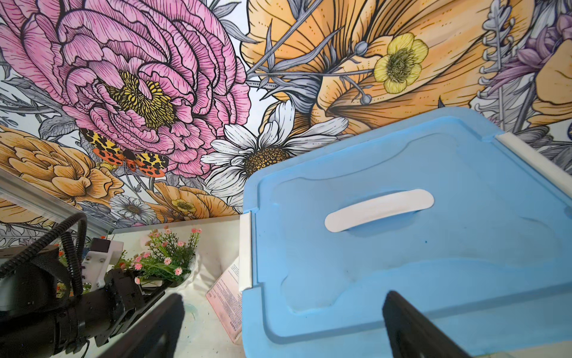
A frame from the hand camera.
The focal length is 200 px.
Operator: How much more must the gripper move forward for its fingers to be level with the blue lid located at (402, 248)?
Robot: 0.084 m.
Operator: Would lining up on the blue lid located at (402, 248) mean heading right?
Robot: Yes.
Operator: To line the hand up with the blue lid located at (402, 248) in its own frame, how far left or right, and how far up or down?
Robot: Right 0.115 m / down 0.046 m.
